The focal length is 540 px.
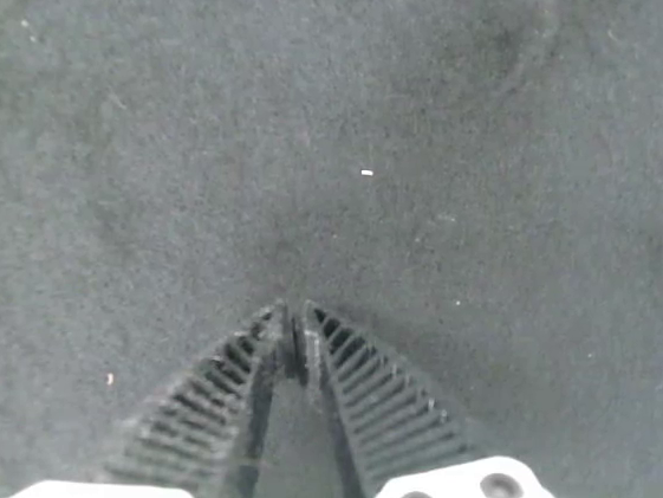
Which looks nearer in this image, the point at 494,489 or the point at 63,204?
the point at 494,489

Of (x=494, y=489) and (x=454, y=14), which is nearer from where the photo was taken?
(x=494, y=489)

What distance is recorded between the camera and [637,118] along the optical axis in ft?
0.468

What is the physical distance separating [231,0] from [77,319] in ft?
0.264

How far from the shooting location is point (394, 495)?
0.075 meters

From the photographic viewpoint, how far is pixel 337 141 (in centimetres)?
13.0

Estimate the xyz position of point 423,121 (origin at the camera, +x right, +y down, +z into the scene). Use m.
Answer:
(0.023, -0.032, 0.133)

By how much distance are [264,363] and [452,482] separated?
43mm

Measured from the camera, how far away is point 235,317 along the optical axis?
12.9cm

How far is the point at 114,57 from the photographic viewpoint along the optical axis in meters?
0.120

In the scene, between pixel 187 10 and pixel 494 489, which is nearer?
pixel 494 489

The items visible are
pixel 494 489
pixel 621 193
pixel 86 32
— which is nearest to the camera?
pixel 494 489

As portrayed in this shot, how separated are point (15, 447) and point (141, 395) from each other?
0.029 m

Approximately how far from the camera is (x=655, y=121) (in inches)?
5.66

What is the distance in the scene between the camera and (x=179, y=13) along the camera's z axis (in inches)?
4.77

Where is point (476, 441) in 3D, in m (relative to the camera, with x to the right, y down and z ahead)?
(0.023, 0.031, 0.086)

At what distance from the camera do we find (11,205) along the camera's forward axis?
0.389 ft

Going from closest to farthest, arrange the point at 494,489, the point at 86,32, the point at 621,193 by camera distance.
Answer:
the point at 494,489 < the point at 86,32 < the point at 621,193

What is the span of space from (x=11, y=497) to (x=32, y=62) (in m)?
0.098

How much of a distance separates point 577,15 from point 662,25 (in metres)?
0.025

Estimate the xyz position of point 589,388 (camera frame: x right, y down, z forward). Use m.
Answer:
(0.071, 0.039, 0.148)

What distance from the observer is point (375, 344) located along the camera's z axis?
4.21 inches

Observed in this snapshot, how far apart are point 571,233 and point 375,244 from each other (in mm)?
54
